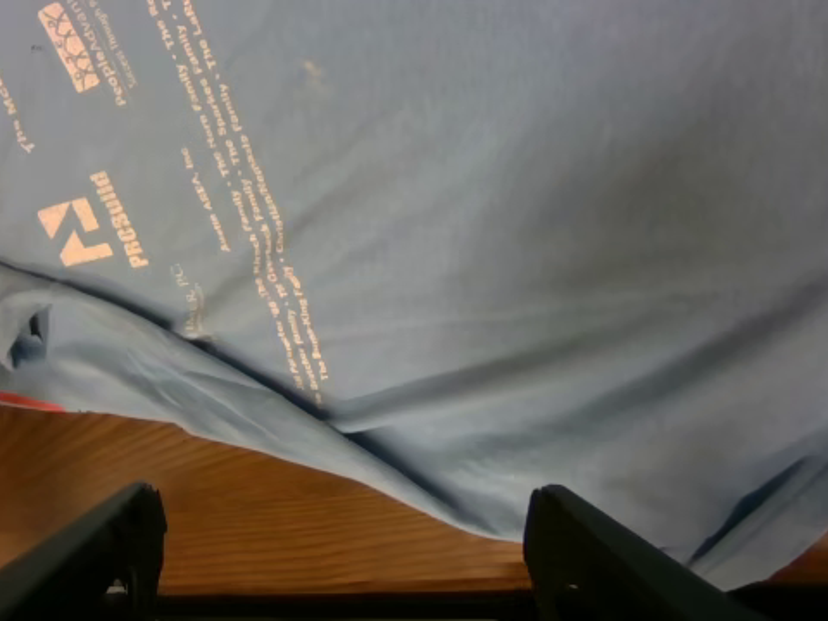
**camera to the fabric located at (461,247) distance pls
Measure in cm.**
25.0

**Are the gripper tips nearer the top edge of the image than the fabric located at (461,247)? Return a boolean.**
false

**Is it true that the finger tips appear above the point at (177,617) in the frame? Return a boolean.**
true

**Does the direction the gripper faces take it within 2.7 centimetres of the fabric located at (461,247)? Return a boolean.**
false

